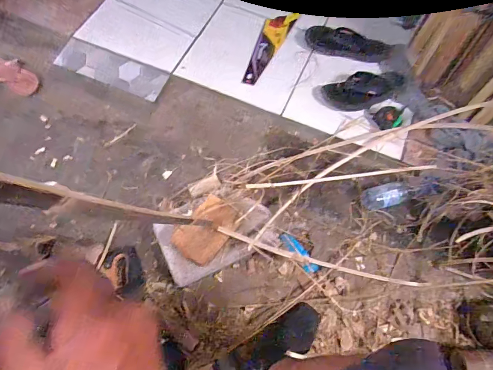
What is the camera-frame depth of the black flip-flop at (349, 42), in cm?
122.8
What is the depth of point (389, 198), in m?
1.026
